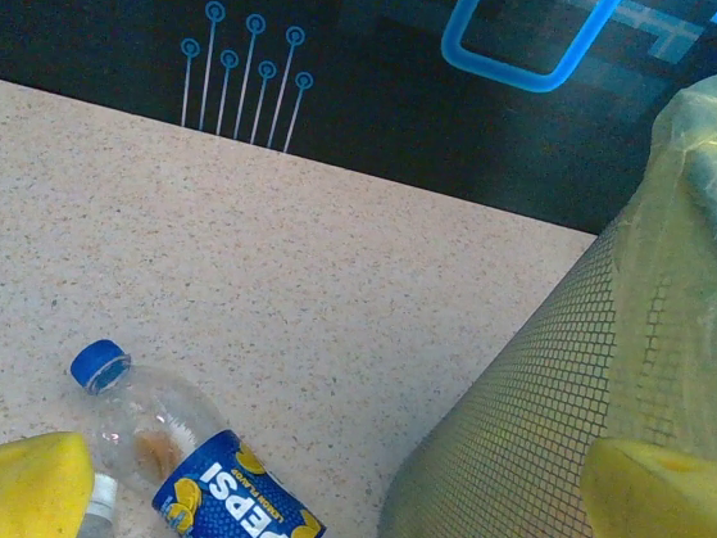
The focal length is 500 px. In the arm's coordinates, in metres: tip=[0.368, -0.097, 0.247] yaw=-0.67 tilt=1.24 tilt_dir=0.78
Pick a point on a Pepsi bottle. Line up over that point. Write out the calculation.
Pepsi bottle: pixel (219, 497)
Where the gripper would land: below the picture
Gap right in the picture ≈ -0.003 m
Gap up in the picture ≈ 0.050 m
Picture right, in the arm's axes = (cos(yaw), sin(yaw)) = (cos(-0.67), sin(-0.67)) = (0.784, -0.621)
Picture up, in the arm's axes = (-sin(yaw), cos(yaw)) = (0.621, 0.784)
Move = gap right * picture right + gap up * picture up = -0.003 * (0.784, -0.621) + 0.050 * (0.621, 0.784) = (0.029, 0.041) m
Target = tip + move = (0.368, -0.097) + (0.029, 0.041) = (0.397, -0.056) m
Distance to move = sqrt(0.029^2 + 0.041^2) = 0.050 m
Lined up before moving (within 0.02 m)? 0.050 >= 0.02, so no
